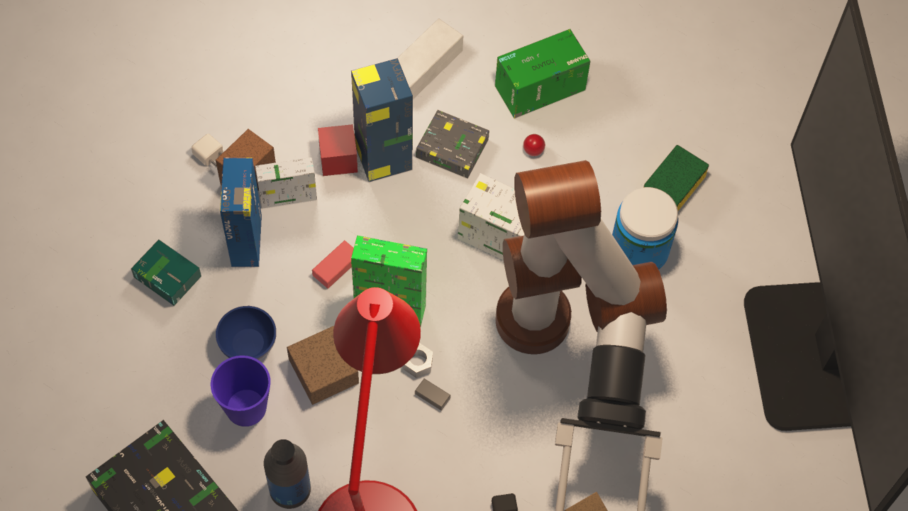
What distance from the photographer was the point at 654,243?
7.263ft

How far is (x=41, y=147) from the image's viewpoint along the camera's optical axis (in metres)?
2.372

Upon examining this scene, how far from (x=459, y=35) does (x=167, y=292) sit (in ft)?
1.955

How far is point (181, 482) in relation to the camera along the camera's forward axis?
2.072m

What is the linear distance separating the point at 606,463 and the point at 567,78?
591 mm

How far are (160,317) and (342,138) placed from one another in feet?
1.210

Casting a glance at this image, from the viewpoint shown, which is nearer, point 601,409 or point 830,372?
point 601,409

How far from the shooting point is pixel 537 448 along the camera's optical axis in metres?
2.170

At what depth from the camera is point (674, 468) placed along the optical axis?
2.161m

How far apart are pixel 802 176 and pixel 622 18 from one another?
1.462ft

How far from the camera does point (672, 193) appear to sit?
7.623 ft

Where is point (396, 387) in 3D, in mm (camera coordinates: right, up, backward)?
(-80, -182, -2206)

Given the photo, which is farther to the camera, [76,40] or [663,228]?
[76,40]

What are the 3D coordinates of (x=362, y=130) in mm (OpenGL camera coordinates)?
(-129, 177, -2266)

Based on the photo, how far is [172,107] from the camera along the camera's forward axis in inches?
94.93

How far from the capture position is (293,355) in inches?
85.75
